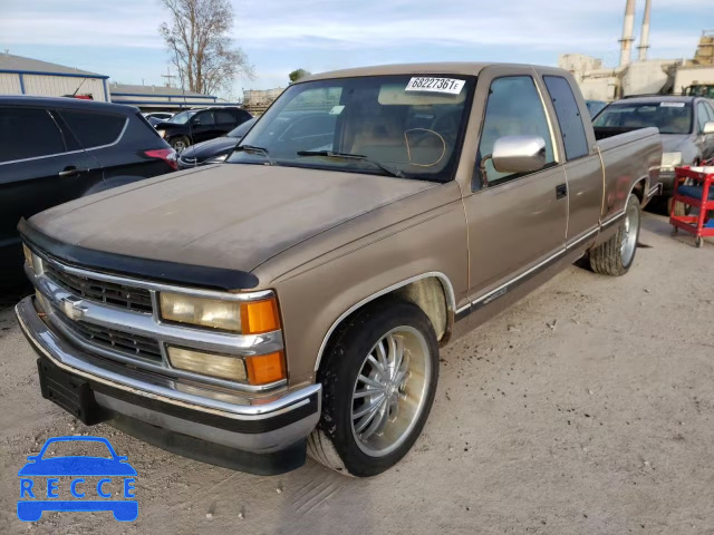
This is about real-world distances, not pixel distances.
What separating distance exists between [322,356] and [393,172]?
118 cm

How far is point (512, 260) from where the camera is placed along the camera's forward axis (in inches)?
130

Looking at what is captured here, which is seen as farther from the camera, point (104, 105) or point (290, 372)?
point (104, 105)

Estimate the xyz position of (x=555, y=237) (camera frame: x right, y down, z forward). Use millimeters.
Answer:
(1360, -203, 3781)

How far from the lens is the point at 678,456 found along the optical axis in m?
2.72

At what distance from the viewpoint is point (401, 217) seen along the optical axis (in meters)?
2.47

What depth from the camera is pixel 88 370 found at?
2242mm

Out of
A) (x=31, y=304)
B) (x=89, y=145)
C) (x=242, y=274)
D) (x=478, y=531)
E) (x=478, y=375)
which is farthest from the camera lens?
(x=89, y=145)

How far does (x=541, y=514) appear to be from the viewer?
2361mm

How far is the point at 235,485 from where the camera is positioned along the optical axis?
2.61 metres

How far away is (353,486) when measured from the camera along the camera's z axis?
8.48 ft

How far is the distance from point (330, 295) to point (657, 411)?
7.19ft

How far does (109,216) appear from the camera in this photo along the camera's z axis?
8.36 ft

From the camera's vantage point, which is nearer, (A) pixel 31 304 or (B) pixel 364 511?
(B) pixel 364 511

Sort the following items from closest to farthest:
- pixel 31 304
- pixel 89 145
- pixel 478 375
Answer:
pixel 31 304 < pixel 478 375 < pixel 89 145

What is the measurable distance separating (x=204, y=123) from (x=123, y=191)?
1498cm

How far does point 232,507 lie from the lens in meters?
2.45

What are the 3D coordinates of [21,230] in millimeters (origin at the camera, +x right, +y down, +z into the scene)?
(-1716, -191, 2818)

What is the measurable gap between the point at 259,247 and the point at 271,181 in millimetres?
978

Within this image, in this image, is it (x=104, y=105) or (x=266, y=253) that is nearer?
(x=266, y=253)

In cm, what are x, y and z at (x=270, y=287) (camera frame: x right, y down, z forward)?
(-30, 7, 191)

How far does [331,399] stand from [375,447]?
0.58 m

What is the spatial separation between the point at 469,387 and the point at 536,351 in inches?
30.2
